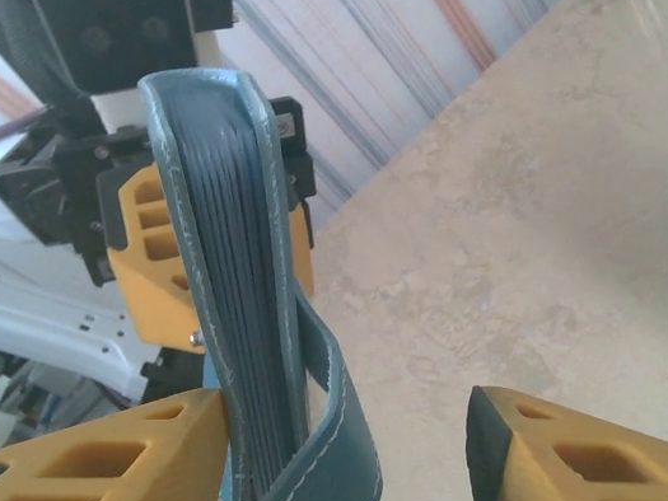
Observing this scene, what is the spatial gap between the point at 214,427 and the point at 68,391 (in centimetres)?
103.3

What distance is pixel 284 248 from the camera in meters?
0.084

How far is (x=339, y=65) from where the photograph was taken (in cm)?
70.6

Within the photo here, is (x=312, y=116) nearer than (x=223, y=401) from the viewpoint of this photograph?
No

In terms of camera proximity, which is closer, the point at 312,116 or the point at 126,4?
the point at 126,4

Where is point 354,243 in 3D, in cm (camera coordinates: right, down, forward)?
(2.7, -0.9, 65.1)

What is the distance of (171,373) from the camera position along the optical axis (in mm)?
443

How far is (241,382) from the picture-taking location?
0.094 metres

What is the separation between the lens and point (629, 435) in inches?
2.84

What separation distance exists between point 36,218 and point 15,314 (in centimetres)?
16.3

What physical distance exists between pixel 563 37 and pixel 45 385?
1.050 m

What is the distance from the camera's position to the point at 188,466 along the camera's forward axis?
2.95 inches

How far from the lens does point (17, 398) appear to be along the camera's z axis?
3.461ft

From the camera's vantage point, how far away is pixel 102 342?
0.435 meters

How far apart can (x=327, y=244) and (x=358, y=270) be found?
4.01 inches

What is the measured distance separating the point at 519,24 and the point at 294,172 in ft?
2.234

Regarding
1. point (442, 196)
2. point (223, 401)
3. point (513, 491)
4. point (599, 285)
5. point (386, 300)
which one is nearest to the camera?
point (513, 491)

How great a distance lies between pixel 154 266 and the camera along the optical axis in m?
0.145

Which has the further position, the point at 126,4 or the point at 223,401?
the point at 126,4

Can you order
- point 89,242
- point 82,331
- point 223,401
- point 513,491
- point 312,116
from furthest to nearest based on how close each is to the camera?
point 312,116
point 82,331
point 89,242
point 223,401
point 513,491

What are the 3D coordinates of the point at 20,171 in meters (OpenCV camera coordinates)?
(-0.174, -0.044, 0.279)

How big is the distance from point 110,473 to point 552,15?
769mm

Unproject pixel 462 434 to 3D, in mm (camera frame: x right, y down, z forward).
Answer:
(98, 139, 383)
